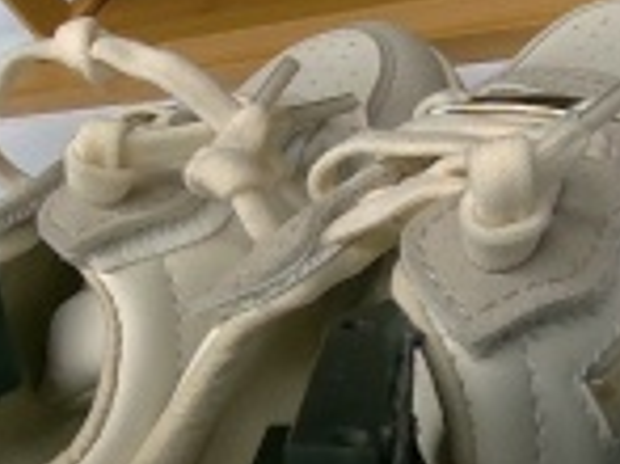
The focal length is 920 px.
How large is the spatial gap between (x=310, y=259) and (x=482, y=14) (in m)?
0.157

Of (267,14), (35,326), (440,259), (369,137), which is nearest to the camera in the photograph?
(440,259)

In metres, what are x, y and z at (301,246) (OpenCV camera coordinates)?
(-0.001, 0.002, 0.107)

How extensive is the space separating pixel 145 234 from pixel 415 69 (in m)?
0.066

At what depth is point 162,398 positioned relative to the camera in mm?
110

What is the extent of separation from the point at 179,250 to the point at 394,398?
55 mm

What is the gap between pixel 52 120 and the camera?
369 millimetres

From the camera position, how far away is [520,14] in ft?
0.768

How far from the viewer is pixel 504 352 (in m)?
0.085

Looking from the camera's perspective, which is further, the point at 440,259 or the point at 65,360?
the point at 65,360

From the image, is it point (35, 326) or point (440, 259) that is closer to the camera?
point (440, 259)

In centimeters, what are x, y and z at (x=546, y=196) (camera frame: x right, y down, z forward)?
(2.4, -0.4, 9.1)

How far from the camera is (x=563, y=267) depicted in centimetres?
9.0

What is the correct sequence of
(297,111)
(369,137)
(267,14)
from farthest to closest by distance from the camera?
(267,14) > (297,111) > (369,137)

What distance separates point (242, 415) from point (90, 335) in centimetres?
5.1

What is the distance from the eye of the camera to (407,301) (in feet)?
0.297

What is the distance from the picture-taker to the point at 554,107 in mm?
120

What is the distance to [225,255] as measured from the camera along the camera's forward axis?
0.123 metres

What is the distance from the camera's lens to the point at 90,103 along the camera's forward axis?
359 mm

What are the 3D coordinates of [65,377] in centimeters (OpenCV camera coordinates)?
(-4.0, 2.5, 16.0)
